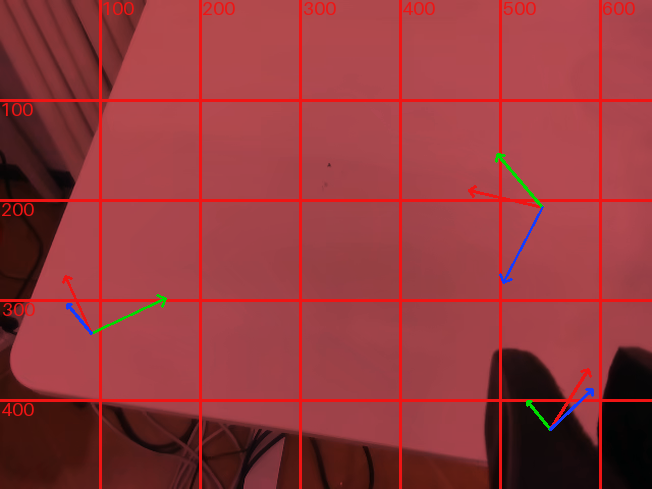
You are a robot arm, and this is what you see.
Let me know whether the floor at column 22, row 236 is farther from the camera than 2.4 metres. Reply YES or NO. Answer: NO
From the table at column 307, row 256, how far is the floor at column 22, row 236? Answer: 1.112 metres
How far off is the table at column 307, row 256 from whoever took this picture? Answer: 0.528 metres
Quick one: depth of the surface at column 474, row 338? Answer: 0.492 metres
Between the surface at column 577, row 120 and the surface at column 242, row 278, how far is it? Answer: 0.338 metres
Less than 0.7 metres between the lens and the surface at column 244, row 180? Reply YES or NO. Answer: YES
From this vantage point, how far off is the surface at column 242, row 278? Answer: 0.521 metres
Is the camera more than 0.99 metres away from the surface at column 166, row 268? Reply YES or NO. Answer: NO
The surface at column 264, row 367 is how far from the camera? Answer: 0.487 metres
